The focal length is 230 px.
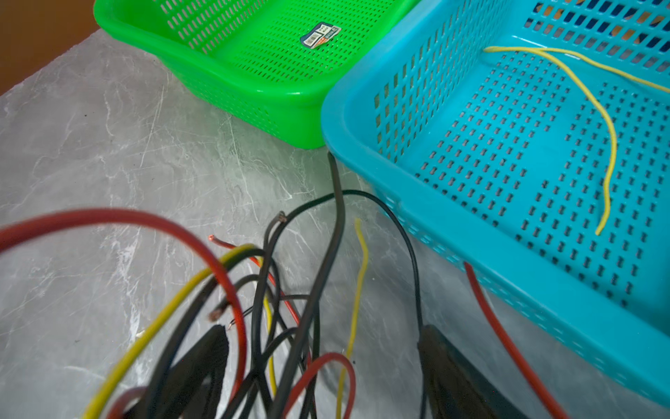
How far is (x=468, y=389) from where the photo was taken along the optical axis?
6.5cm

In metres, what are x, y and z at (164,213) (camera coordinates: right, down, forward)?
(-0.157, 0.008, 0.226)

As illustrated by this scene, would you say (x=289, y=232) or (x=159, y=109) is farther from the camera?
(x=159, y=109)

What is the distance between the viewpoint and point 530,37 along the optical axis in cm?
28.2

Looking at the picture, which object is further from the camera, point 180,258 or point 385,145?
point 180,258

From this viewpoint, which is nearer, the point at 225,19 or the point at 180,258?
the point at 180,258

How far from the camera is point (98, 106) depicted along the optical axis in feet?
0.979

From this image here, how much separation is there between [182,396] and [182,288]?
0.159 meters

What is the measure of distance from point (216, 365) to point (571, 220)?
0.868 feet

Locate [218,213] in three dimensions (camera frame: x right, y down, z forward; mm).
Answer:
(-102, 8, 221)

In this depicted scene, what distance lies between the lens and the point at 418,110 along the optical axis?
20.0cm

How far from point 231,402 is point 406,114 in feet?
0.642

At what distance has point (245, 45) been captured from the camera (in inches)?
12.82

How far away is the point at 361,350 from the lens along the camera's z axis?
16.7 centimetres

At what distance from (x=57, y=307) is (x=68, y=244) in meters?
0.054

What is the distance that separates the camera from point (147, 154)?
25.9 cm

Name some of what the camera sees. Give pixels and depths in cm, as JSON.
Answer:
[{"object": "grey marble counter", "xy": [108, 145], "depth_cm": 26.9}]

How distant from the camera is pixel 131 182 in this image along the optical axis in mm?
244
